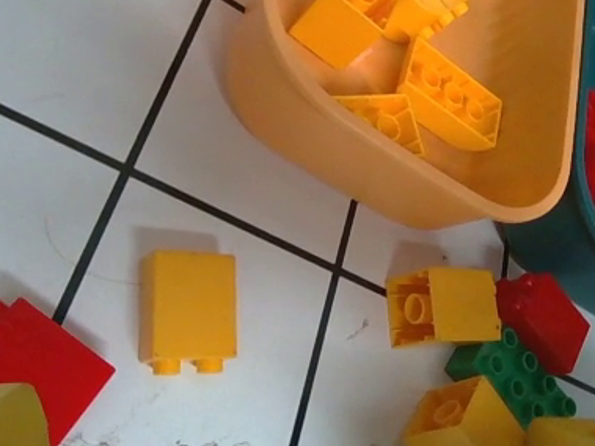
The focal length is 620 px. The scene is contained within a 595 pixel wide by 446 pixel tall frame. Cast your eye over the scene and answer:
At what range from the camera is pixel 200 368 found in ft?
0.748

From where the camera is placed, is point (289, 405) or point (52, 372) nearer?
point (52, 372)

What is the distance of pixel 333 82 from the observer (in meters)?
0.301

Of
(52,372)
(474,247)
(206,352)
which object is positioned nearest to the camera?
(52,372)

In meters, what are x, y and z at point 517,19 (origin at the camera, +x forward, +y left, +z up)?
(0.360, -0.133, 0.123)

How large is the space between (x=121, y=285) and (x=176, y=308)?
24 mm

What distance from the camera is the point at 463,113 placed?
12.44 inches

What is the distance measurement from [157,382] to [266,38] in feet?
0.421

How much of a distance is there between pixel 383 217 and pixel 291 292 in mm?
65

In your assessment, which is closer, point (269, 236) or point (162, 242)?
point (162, 242)

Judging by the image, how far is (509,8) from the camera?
1.221ft

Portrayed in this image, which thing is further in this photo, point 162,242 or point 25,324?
point 162,242

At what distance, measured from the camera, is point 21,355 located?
0.196 m

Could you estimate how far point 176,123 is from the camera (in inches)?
10.17

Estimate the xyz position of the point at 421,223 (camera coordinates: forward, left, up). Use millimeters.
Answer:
(289, -58, 0)

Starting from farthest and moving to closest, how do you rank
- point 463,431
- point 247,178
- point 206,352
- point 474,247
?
1. point 474,247
2. point 247,178
3. point 463,431
4. point 206,352

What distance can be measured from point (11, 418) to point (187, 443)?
147 millimetres

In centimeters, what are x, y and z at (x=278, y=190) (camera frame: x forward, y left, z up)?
(27.4, 0.8, 1.4)

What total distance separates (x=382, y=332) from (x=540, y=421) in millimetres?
76

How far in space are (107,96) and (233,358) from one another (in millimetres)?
113

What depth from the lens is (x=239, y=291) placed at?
9.95 inches

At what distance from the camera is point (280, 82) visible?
0.225 meters

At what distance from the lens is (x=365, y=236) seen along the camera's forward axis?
0.954ft
